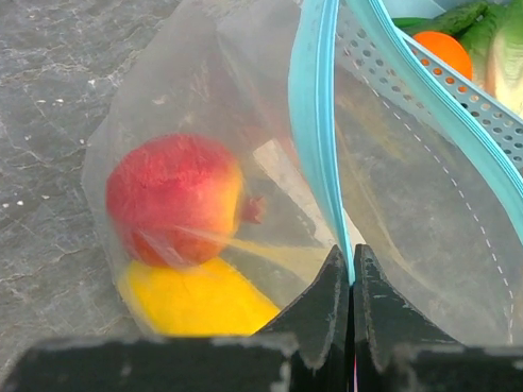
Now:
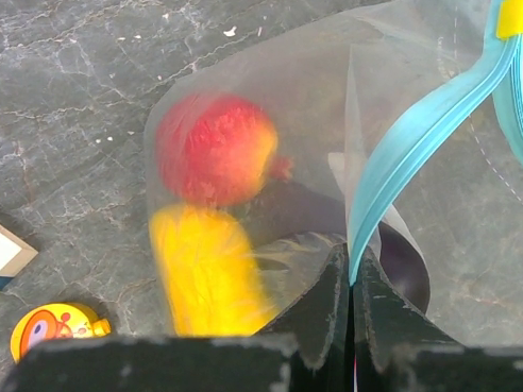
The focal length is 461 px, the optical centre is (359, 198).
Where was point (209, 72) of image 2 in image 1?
[137, 138]
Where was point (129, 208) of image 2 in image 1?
[37, 279]
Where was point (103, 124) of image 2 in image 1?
[13, 188]
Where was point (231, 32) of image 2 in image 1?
[160, 100]
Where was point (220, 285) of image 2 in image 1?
hidden
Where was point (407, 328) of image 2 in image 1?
on the gripper
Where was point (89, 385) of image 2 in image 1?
on the gripper
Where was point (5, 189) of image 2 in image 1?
out of view
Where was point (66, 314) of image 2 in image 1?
out of view
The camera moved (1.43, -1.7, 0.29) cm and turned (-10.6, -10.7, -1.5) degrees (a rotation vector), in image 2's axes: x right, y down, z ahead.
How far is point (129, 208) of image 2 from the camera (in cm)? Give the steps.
In image 1: (37, 279)
Lens distortion: small
Without the rotation = (37, 279) rotated by (10.6, 10.7, 1.5) degrees = (154, 182)
Parallax in y = 182 - 208 = -26 px
Pixels from centre = 182 - 198 = -16 px
Depth = (focal length * move down - pixels from centre * move ahead) / parallax = (461 * (-1.7) - (-16) * 0.29) / (-26) = (-783.7 - (-4.64)) / (-26) = -779.06 / (-26) = 30.0 cm
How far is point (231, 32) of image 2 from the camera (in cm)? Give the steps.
In image 1: (160, 100)
Lens distortion: small
Without the rotation = (160, 100) rotated by (10.6, 10.7, 1.5) degrees = (251, 11)
Parallax in y = 11 - 32 = -21 px
Pixels from centre = 11 - 198 = -187 px
Depth = (focal length * move down - pixels from centre * move ahead) / parallax = (461 * (-1.7) - (-187) * 0.29) / (-21) = (-783.7 - (-54.23)) / (-21) = -729.47 / (-21) = 34.7 cm
